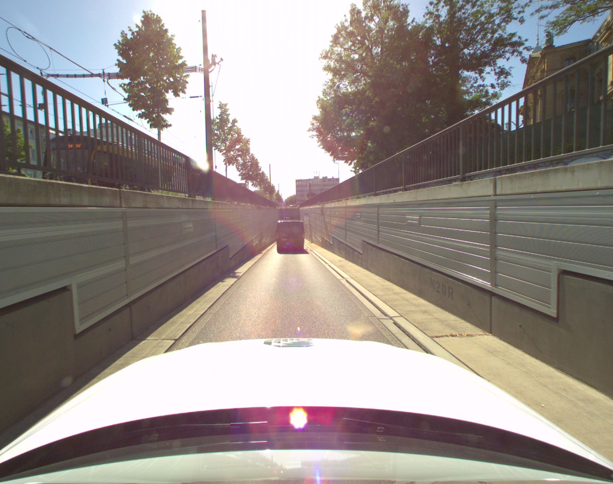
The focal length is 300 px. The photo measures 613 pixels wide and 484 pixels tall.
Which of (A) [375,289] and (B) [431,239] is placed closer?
(B) [431,239]

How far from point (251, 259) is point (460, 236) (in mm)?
11691

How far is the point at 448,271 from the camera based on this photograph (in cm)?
526

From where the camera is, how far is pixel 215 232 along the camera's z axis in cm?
879

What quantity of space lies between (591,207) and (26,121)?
5.19 meters

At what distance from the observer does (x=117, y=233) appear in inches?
143

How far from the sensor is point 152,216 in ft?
15.0

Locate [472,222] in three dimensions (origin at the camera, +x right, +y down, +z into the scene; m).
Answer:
(2.39, -0.29, 4.53)

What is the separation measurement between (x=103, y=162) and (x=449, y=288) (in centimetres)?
555

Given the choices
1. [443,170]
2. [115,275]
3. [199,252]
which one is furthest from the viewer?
[199,252]

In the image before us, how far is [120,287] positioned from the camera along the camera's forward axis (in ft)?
12.3

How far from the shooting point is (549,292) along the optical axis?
132 inches

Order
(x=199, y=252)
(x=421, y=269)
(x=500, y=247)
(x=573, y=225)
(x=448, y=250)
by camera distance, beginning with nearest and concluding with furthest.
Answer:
(x=573, y=225) < (x=500, y=247) < (x=448, y=250) < (x=421, y=269) < (x=199, y=252)

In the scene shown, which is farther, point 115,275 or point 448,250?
point 448,250

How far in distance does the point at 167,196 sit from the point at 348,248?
373 inches

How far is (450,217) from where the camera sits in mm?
5106

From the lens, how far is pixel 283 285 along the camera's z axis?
815cm

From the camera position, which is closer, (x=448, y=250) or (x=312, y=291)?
(x=448, y=250)

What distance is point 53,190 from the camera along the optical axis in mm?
2644

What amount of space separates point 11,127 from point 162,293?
319 cm

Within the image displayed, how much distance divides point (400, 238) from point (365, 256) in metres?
3.37

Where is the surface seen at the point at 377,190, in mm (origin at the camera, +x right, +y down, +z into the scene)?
(2237, -1642, 9797)

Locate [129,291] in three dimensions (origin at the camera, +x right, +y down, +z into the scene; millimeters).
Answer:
(-2403, 663, 3918)
